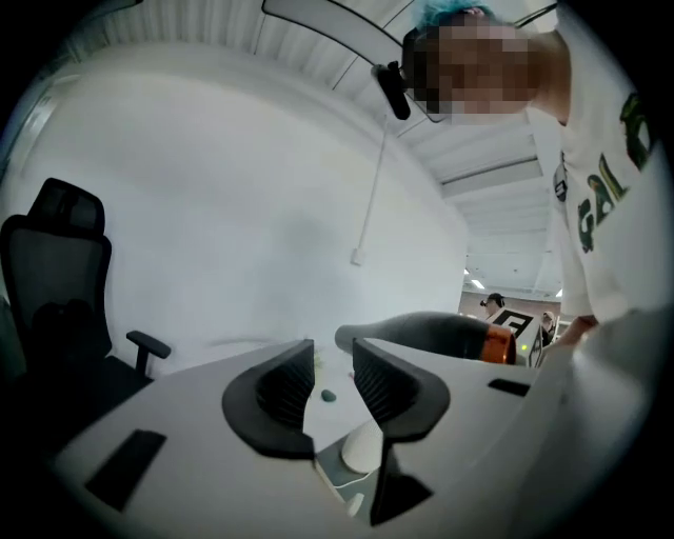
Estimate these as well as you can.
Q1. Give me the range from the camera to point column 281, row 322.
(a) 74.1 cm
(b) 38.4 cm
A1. a

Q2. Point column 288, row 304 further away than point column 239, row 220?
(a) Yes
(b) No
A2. a

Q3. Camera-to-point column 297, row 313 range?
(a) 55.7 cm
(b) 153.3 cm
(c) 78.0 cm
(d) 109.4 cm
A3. c

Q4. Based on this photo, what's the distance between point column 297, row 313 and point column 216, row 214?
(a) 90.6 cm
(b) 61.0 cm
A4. b

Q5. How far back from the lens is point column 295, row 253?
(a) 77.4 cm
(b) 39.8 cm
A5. a

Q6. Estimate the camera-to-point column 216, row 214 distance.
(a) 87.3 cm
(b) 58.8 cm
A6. b

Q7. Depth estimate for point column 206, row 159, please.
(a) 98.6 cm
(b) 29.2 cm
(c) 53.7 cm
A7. c

